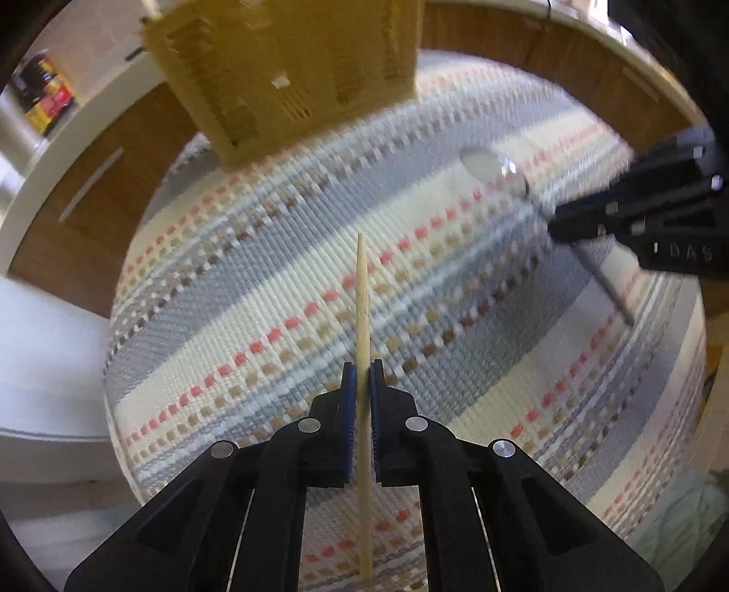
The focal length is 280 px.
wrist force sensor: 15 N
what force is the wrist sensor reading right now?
15 newtons
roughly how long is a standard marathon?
about 42 kilometers
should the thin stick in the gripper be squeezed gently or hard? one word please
gently
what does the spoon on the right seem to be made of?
it looks like it's made of metal.
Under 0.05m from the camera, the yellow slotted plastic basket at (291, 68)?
No
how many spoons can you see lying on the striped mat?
just one
